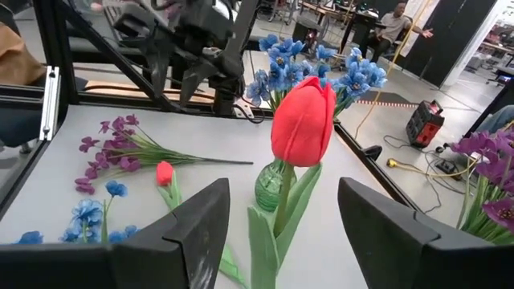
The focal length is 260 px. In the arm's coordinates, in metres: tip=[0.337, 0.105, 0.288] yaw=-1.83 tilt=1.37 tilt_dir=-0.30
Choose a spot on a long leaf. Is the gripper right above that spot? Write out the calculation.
Long leaf: at (302, 189)
Going straight down, the gripper lands: below the picture
Error right in the picture: about 0.022 m
Error up in the picture: about 0.040 m
Picture right, in the arm's axes = (cos(yaw), sin(yaw)) = (cos(-1.83), sin(-1.83)) = (-0.256, -0.967)
Picture up, in the arm's axes = (-sin(yaw), cos(yaw)) = (0.967, -0.256)
Move = error right * picture right + error up * picture up = 0.022 * (-0.256, -0.967) + 0.040 * (0.967, -0.256) = (0.033, -0.032) m
Goal = tip + move = (0.337, 0.105) + (0.033, -0.032) = (0.370, 0.073) m
Distance to move = sqrt(0.033^2 + (-0.032)^2) = 0.046 m
Lined up (within 0.02 m)? 0.046 >= 0.02, so no
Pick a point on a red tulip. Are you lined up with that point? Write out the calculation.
Red tulip: at (302, 128)
Going straight down, the gripper lands: below the picture
Error right in the picture: about 0.007 m
Error up in the picture: about 0.031 m
Picture right, in the arm's axes = (cos(yaw), sin(yaw)) = (cos(-1.83), sin(-1.83)) = (-0.256, -0.967)
Picture up, in the arm's axes = (-sin(yaw), cos(yaw)) = (0.967, -0.256)
Move = error right * picture right + error up * picture up = 0.007 * (-0.256, -0.967) + 0.031 * (0.967, -0.256) = (0.028, -0.015) m
Goal = tip + move = (0.337, 0.105) + (0.028, -0.015) = (0.365, 0.090) m
Distance to move = sqrt(0.028^2 + (-0.015)^2) = 0.032 m
Lined up (within 0.02 m)? 0.032 >= 0.02, so no
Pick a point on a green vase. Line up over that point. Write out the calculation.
Green vase: at (268, 183)
Going straight down, the gripper lands: below the picture
Error right in the picture: about 0.047 m
Error up in the picture: about 0.275 m
Picture right, in the arm's axes = (cos(yaw), sin(yaw)) = (cos(-1.83), sin(-1.83)) = (-0.256, -0.967)
Picture up, in the arm's axes = (-sin(yaw), cos(yaw)) = (0.967, -0.256)
Move = error right * picture right + error up * picture up = 0.047 * (-0.256, -0.967) + 0.275 * (0.967, -0.256) = (0.254, -0.116) m
Goal = tip + move = (0.337, 0.105) + (0.254, -0.116) = (0.591, -0.011) m
Distance to move = sqrt(0.254^2 + (-0.116)^2) = 0.279 m
Lined up before moving (within 0.02 m)? 0.279 >= 0.02, so no
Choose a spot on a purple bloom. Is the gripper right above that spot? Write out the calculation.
Purple bloom: at (499, 209)
Going straight down, the gripper lands: below the picture
Error right in the picture: about 0.218 m
Error up in the picture: about 0.083 m
Picture right, in the arm's axes = (cos(yaw), sin(yaw)) = (cos(-1.83), sin(-1.83)) = (-0.256, -0.967)
Picture up, in the arm's axes = (-sin(yaw), cos(yaw)) = (0.967, -0.256)
Move = error right * picture right + error up * picture up = 0.218 * (-0.256, -0.967) + 0.083 * (0.967, -0.256) = (0.024, -0.232) m
Goal = tip + move = (0.337, 0.105) + (0.024, -0.232) = (0.361, -0.127) m
Distance to move = sqrt(0.024^2 + (-0.232)^2) = 0.233 m
Lined up (within 0.02 m)? 0.233 >= 0.02, so no
